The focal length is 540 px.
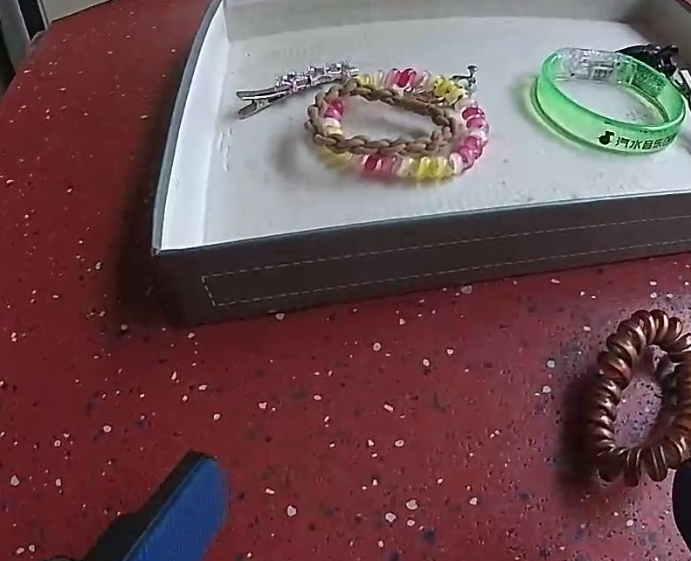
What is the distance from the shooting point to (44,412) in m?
0.166

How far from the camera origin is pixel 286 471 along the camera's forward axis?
0.147m

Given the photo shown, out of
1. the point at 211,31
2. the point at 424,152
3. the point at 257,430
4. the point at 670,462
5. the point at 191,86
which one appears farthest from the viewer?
the point at 211,31

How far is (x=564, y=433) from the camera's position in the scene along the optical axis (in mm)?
144

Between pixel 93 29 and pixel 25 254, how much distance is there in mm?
243

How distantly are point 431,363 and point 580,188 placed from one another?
0.100 meters

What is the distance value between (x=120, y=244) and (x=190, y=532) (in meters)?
0.144

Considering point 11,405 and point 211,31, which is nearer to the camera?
point 11,405

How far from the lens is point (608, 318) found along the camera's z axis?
0.166 metres

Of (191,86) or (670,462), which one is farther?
(191,86)

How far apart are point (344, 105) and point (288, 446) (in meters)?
0.148

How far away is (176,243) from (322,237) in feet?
0.175

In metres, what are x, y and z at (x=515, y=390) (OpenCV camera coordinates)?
(0.051, 0.033, 0.154)

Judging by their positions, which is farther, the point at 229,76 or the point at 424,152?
the point at 229,76

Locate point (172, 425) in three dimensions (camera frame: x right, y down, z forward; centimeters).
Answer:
(-5.5, 4.4, 15.9)

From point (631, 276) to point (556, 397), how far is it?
0.060 meters

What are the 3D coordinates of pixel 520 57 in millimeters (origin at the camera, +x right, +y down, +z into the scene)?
(92, -125, 268)

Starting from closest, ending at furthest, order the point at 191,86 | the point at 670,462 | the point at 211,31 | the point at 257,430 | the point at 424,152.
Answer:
the point at 670,462
the point at 257,430
the point at 424,152
the point at 191,86
the point at 211,31

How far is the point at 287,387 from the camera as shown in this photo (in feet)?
0.535

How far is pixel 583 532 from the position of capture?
0.125 m

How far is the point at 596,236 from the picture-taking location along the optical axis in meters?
0.165

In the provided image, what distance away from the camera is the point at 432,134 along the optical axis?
0.207 metres

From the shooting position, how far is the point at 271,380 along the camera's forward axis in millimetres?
165
